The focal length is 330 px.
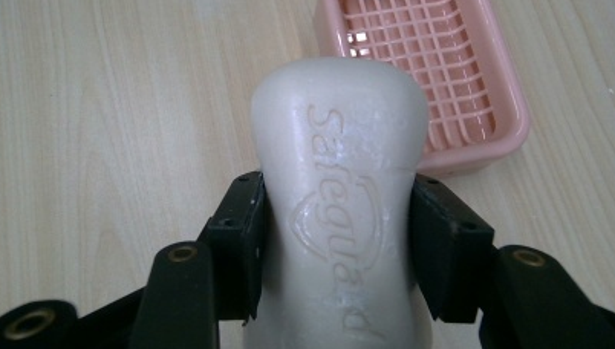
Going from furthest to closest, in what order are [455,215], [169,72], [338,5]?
[169,72], [338,5], [455,215]

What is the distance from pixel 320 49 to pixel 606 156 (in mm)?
177

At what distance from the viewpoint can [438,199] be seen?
0.248ft

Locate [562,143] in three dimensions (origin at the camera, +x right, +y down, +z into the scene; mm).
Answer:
(148, -18, 195)

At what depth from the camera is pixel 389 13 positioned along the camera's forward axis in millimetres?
184

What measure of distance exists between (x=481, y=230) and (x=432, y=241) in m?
0.01

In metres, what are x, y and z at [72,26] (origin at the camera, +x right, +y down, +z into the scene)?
(-0.143, -0.090, 0.198)

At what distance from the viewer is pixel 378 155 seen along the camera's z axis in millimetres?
72

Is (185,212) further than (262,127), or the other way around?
(185,212)

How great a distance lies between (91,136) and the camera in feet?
0.60

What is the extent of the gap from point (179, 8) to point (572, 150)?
250 mm

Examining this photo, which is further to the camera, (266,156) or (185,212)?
(185,212)

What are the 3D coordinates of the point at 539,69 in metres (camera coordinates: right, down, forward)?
(0.141, -0.064, 0.204)

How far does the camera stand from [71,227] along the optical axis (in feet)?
0.57

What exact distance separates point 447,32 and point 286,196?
0.16 metres

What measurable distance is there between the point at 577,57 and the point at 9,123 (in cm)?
33.9

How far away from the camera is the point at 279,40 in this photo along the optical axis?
20.0 centimetres

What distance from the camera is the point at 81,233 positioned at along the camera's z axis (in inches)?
6.80

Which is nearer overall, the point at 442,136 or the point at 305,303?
the point at 305,303

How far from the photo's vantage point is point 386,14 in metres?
0.18

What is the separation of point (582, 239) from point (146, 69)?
10.41 inches

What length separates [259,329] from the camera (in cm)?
7.9

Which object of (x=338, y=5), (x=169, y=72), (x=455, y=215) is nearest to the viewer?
(x=455, y=215)
